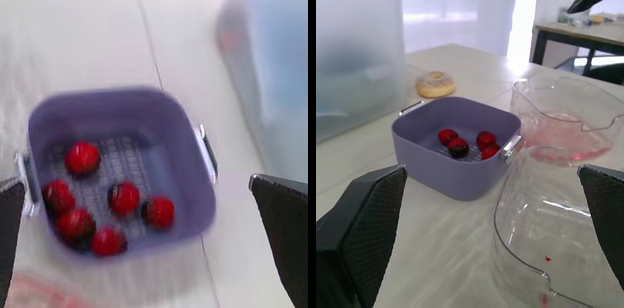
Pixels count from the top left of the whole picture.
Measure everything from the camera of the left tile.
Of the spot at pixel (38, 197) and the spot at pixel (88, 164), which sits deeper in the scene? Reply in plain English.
Farther: the spot at pixel (88, 164)
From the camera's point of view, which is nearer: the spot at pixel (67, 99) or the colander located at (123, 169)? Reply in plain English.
It looks like the spot at pixel (67, 99) is nearer.
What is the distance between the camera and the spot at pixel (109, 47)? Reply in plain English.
That's 0.384 m.
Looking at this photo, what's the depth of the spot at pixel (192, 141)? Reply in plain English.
Roughly 0.302 m.
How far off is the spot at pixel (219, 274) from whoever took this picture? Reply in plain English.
It's about 0.319 m away.
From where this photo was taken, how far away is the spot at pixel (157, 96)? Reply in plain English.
I'd estimate 0.307 m.
